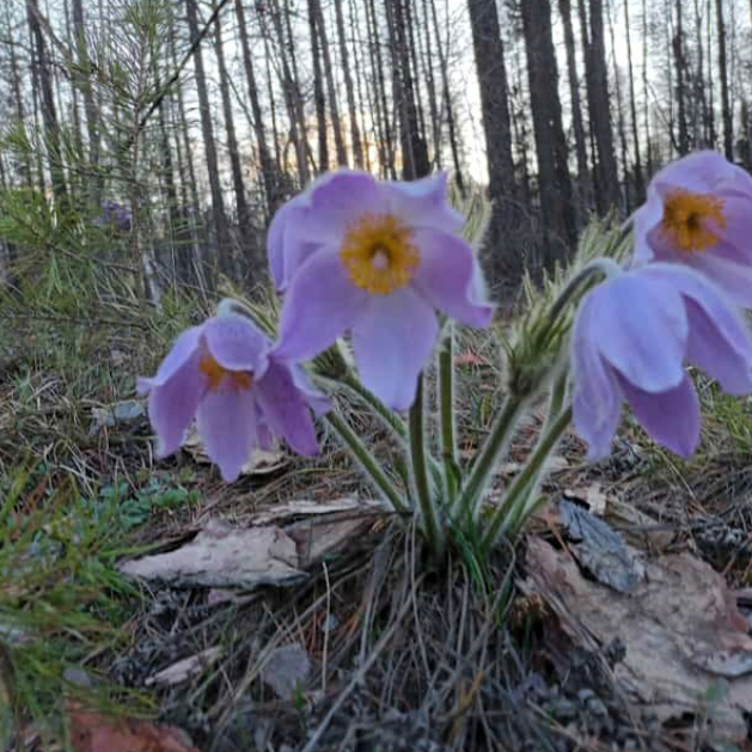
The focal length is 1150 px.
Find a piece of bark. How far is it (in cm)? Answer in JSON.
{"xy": [225, 558], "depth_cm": 36.5}
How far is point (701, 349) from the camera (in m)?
0.279
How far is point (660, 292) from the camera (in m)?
0.272
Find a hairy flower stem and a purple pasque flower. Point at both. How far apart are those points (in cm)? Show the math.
Hairy flower stem: pixel (423, 475), depth ≈ 32.6 cm
Purple pasque flower: pixel (373, 276), depth ≈ 29.0 cm
Offset in the image plane ≈ 5.5 cm
Depth offset = 32.6 − 29.0 = 3.6 cm
Straight-line distance = √(offset in the image plane² + depth offset²) = √(5.5² + 3.6²) = 6.6 cm
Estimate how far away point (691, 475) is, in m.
0.455
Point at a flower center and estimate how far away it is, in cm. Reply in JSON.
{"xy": [379, 254], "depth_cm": 29.0}
